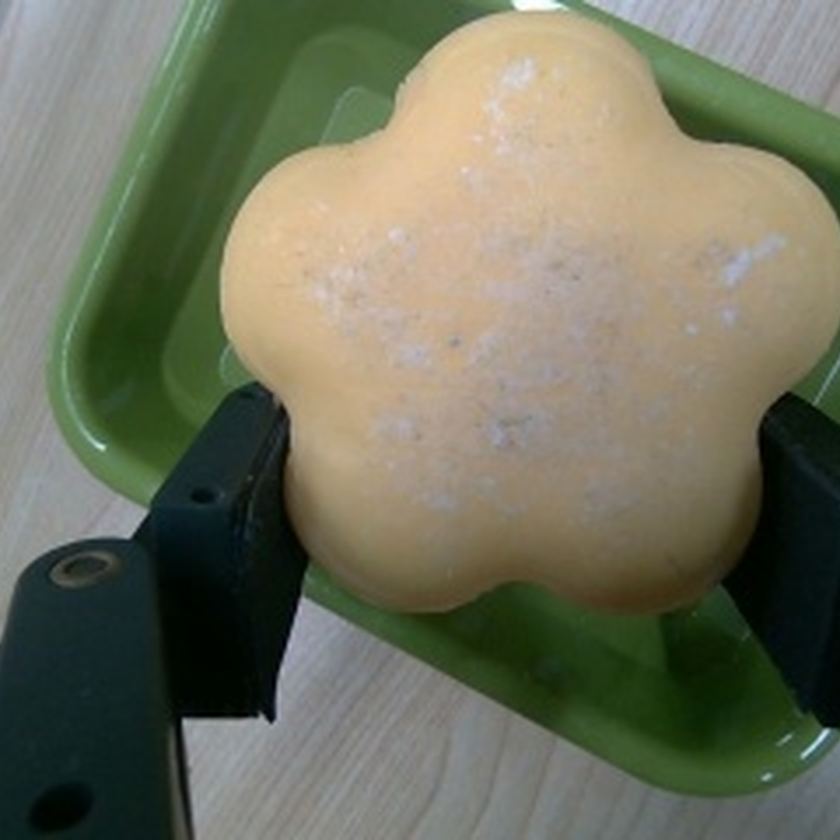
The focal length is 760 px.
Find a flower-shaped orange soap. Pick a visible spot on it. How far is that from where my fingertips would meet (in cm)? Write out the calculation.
Where the fingertips would meet: pixel (498, 433), depth ≈ 11.2 cm
Flower-shaped orange soap: pixel (537, 288), depth ≈ 6.1 cm
Forward = object depth - fingertip depth = 6.1 - 11.2 = -5.1 cm
Right of the fingertips ≈ -0.1 cm
Down from the fingertips ≈ -1.3 cm
Distance = √(forward² + right² + down²) = √((-5.1)² + (-0.1)² + (-1.3)²) = 5.3 cm
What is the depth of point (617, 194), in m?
0.06
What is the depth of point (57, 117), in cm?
14.9
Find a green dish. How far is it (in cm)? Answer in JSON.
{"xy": [659, 691], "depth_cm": 11.6}
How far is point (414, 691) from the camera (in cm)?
14.7
